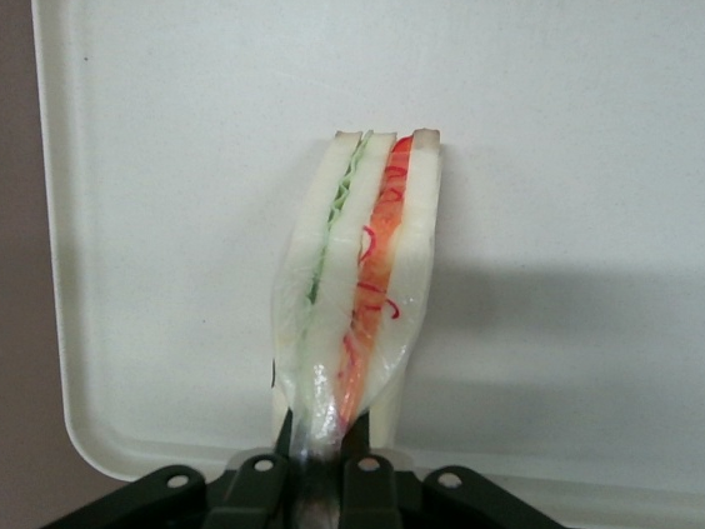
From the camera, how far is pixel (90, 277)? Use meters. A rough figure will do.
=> It's roughly 0.25 meters from the lens.
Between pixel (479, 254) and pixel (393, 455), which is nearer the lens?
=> It's pixel (393, 455).
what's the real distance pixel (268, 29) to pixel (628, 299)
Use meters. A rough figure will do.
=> roughly 0.21 meters
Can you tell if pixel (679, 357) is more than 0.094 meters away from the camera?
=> yes
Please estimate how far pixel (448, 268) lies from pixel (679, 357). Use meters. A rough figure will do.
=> Around 0.12 meters.
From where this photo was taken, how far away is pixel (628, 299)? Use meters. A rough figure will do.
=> Somewhere near 0.22 meters.
